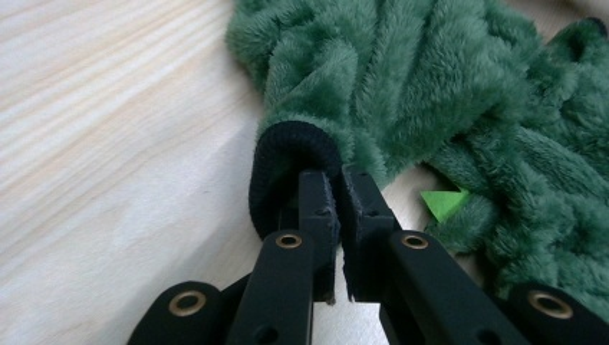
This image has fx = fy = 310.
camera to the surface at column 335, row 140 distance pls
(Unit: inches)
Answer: The surface at column 335, row 140 sits about 3.7 in away.
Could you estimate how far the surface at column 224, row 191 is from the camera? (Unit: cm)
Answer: It's roughly 12.1 cm from the lens.
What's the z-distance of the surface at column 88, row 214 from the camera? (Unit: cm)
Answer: I'd estimate 10.7 cm.
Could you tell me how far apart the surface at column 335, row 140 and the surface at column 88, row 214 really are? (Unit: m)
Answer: I get 0.088 m.
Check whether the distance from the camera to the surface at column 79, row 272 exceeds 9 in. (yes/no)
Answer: No
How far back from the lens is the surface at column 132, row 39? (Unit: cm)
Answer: It's roughly 14.0 cm from the lens.
